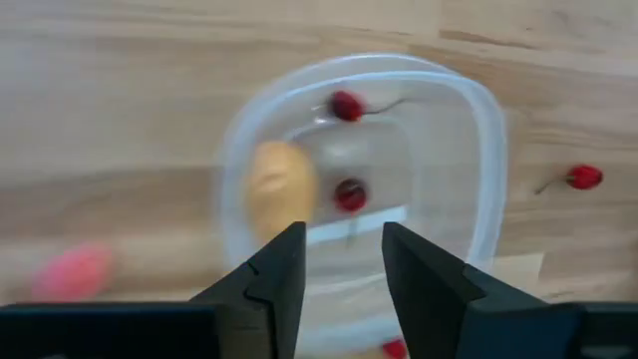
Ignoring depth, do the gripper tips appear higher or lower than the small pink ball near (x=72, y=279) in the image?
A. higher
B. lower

A. higher

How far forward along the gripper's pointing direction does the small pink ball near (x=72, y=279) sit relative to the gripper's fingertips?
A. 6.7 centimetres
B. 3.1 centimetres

A. 6.7 centimetres

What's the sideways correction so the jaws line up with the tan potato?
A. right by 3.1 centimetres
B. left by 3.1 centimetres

B. left by 3.1 centimetres

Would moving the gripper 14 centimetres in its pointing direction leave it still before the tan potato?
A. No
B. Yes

A. No

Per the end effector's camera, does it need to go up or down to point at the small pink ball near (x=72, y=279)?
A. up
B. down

B. down

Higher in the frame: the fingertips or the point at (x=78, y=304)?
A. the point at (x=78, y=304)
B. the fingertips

B. the fingertips

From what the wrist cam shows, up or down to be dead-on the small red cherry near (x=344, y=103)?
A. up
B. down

A. up

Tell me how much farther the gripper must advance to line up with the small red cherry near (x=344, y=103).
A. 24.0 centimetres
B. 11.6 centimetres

B. 11.6 centimetres

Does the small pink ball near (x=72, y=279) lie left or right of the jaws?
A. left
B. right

A. left

